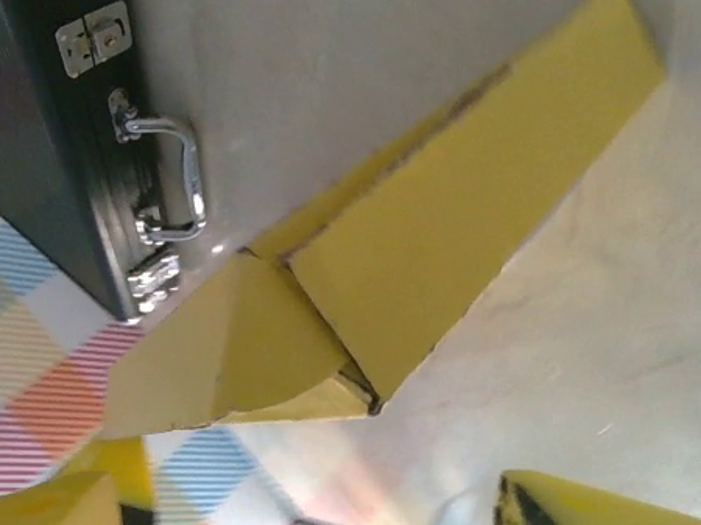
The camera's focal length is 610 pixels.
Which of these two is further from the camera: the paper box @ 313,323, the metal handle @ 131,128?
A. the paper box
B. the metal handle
B
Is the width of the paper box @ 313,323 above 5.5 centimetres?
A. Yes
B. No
B
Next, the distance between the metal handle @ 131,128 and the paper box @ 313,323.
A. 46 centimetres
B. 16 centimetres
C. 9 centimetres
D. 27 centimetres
D
